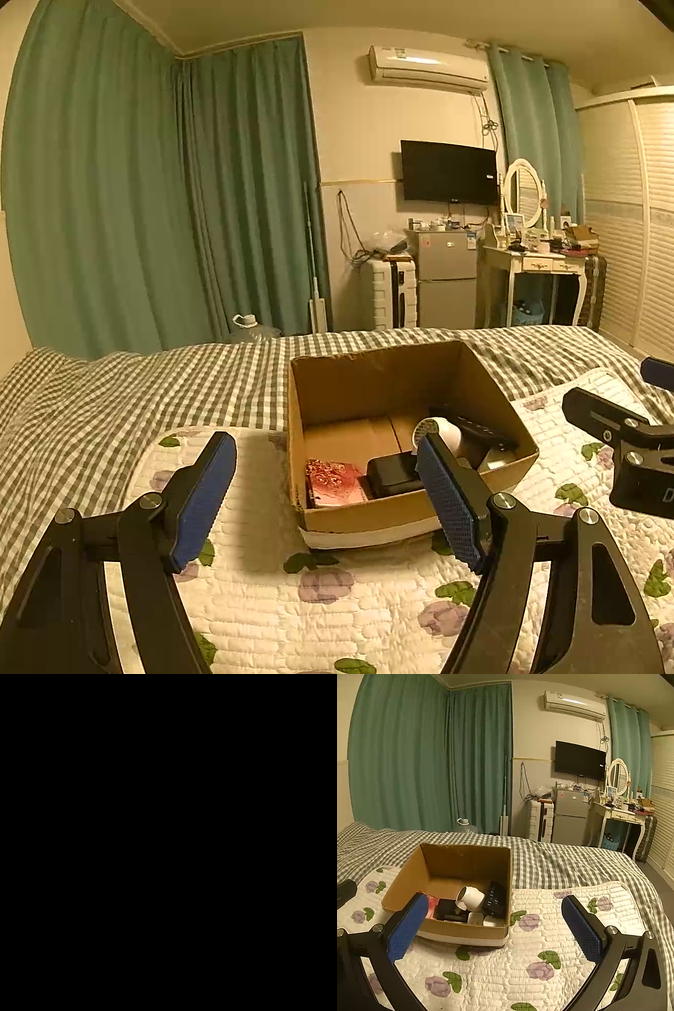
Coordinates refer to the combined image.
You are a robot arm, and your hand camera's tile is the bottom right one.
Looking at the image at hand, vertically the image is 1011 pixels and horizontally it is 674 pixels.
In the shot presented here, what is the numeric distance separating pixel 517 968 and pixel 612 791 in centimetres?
227.6

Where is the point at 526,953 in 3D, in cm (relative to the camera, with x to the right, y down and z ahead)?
(4.2, 19.8, 23.4)

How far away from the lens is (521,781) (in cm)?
202.4

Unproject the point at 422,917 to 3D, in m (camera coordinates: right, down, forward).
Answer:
(-0.053, 0.049, 0.085)

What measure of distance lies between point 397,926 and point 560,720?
7.962 feet

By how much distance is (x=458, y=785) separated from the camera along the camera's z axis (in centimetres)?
214.7

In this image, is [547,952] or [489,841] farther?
[489,841]

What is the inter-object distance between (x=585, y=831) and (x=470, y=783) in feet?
5.61

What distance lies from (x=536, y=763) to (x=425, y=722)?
4.876ft

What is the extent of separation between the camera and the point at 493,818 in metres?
2.33

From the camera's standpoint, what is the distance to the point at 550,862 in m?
0.47

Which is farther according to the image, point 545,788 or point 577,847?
point 545,788

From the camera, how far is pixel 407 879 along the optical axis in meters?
0.28

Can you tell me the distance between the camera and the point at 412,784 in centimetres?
132.8

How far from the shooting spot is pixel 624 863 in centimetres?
44.7

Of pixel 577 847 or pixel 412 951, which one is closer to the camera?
pixel 412 951

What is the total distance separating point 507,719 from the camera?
1701 mm
